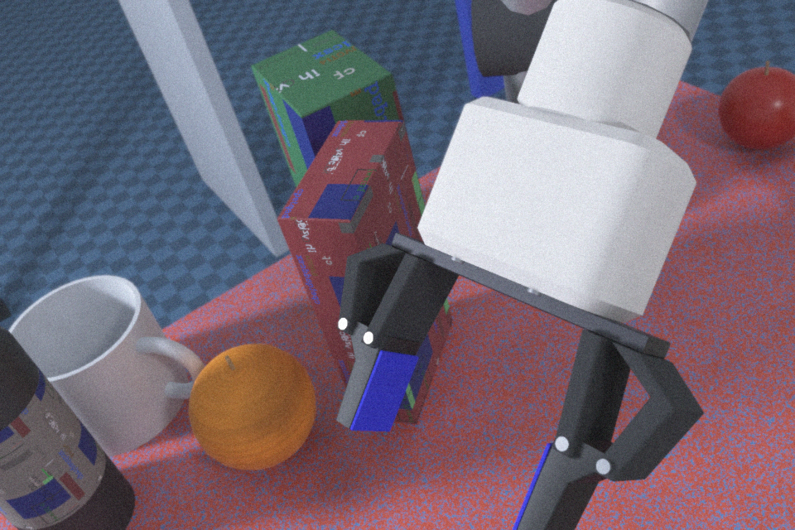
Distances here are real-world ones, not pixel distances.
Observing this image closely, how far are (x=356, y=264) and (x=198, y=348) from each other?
0.283 m

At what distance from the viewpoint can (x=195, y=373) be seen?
486mm

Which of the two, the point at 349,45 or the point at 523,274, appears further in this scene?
the point at 349,45

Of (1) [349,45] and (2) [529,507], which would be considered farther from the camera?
(1) [349,45]

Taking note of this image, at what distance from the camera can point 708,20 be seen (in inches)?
95.91

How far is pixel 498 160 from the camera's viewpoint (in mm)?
276

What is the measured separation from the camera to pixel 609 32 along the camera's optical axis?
259mm

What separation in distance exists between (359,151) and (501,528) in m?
0.210

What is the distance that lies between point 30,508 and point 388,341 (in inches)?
9.41

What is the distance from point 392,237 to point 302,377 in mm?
102

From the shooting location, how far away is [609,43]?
0.259 m

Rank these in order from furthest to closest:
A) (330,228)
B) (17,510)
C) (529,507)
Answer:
(17,510)
(330,228)
(529,507)

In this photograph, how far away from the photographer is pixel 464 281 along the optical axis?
559 millimetres

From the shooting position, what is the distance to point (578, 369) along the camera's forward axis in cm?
25.4

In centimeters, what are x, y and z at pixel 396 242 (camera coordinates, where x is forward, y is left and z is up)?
(31.6, 0.0, 0.9)

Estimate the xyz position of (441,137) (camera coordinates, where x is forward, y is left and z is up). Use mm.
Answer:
(2278, -127, 367)

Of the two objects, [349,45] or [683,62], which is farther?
[349,45]

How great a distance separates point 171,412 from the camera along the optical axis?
521 millimetres

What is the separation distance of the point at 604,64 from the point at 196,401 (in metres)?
0.297

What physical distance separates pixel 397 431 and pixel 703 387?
0.584 feet

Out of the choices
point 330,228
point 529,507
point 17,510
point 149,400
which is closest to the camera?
point 529,507

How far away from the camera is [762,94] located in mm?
559

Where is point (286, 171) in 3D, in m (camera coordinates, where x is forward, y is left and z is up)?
(2.319, 0.323, 0.272)
